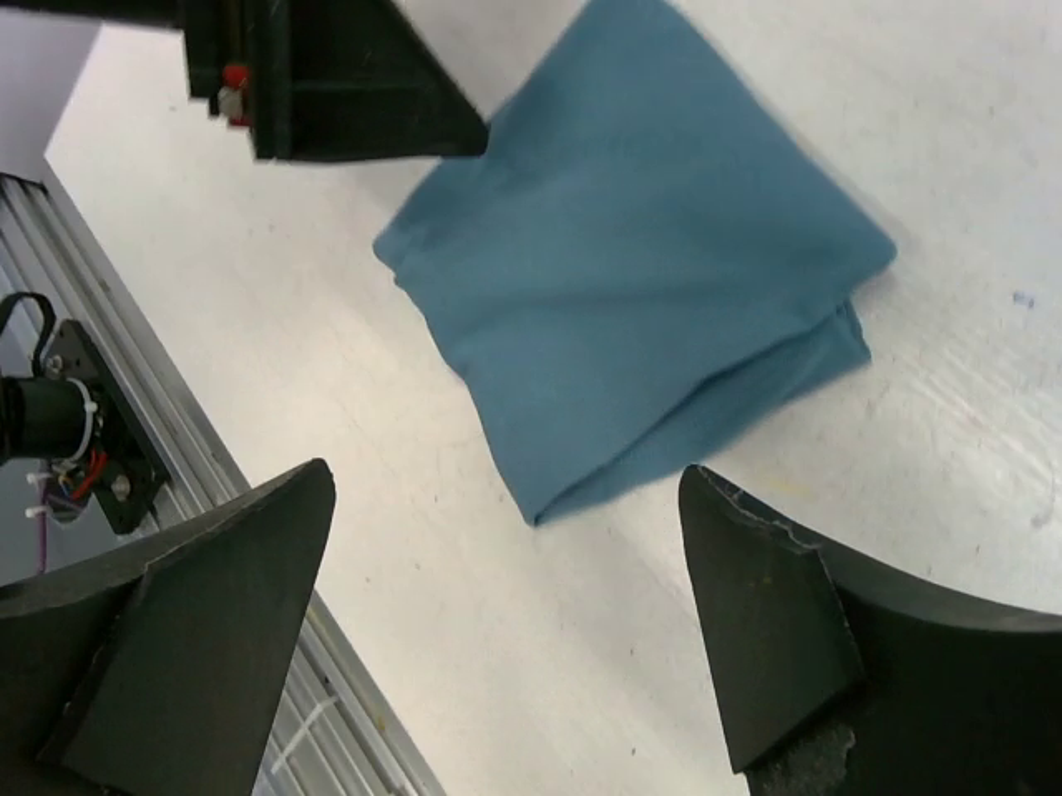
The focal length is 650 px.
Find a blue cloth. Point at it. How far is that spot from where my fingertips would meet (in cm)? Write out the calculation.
Where the fingertips would meet: at (503, 480), depth ~ 14.9 cm
Blue cloth: at (633, 281), depth ~ 30.1 cm
Forward = object depth - fingertip depth = 30.1 - 14.9 = 15.2 cm
Right of the fingertips ~ 5.3 cm
Down from the fingertips ~ -7.5 cm
Straight-line distance = sqrt(forward**2 + right**2 + down**2) = sqrt(15.2**2 + 5.3**2 + (-7.5)**2) = 17.8 cm
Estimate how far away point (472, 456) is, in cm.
34.2
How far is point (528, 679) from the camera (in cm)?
31.5
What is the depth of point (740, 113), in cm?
28.0
